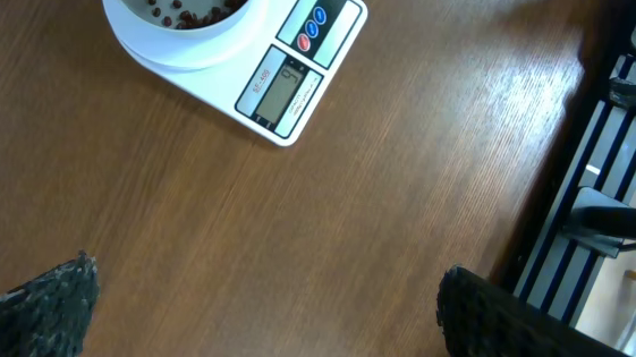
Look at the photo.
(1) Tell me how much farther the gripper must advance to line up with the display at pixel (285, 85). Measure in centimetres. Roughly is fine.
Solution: 25 cm
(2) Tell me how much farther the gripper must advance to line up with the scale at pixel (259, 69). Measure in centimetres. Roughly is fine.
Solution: 25 cm
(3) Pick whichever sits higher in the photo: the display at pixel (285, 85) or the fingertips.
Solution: the display at pixel (285, 85)
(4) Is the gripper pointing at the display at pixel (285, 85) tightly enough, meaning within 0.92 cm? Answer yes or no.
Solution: no
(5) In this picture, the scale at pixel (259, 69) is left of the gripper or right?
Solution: left
